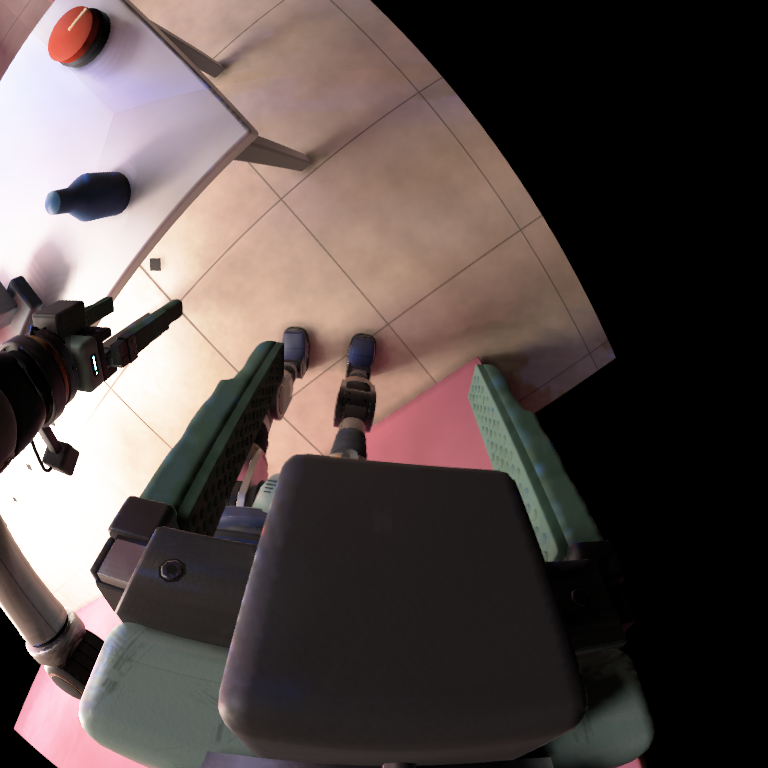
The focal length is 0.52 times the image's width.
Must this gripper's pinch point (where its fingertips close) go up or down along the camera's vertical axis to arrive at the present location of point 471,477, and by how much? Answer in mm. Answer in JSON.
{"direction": "down", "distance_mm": 18}

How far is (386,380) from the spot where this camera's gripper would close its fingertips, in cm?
140.8

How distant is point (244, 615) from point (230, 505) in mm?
806

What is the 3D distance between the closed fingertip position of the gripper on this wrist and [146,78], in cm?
68.8

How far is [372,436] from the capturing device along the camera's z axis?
1.600 meters

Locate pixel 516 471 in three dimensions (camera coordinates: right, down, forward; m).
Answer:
(0.038, 0.025, 0.109)

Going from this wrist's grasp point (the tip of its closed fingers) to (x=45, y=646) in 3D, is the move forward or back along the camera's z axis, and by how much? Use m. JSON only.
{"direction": "forward", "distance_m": 0.135}

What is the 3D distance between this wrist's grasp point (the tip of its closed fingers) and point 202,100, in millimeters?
602

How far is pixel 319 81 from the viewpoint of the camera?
1.055 m

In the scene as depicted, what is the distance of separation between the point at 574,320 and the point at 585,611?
1.598 meters

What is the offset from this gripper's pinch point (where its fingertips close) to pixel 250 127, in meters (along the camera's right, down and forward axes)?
(-0.205, -0.392, 0.339)

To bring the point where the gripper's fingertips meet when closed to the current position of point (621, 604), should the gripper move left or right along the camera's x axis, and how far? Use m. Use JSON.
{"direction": "right", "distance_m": 0.052}

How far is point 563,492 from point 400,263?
4.409 feet

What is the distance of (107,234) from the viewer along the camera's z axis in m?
0.563

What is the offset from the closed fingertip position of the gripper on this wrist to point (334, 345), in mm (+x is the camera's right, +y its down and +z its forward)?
(-186, -141, 1338)

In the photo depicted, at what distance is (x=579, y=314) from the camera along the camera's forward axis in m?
1.437

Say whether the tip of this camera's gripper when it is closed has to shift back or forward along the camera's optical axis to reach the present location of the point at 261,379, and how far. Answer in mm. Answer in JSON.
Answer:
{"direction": "back", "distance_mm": 37}

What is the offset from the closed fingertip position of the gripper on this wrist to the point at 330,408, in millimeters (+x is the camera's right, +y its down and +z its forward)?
(-218, 107, 1468)

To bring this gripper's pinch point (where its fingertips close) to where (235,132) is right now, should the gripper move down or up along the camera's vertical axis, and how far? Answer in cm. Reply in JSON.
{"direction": "up", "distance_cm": 38.0}

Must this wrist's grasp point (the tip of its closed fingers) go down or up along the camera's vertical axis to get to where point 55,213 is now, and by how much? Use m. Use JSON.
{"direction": "up", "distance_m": 0.236}
